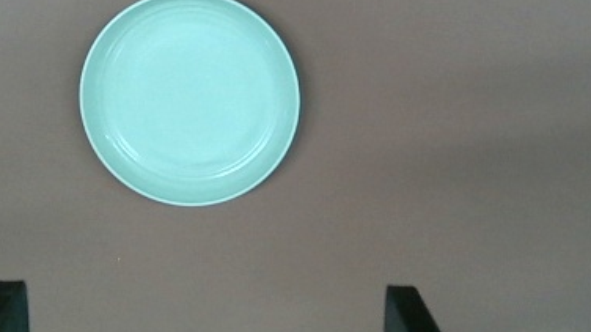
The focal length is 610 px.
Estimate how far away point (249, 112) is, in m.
0.57
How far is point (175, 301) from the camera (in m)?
0.61
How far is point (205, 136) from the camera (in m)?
0.57
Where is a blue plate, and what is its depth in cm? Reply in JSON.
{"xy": [190, 92], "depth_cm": 56.7}
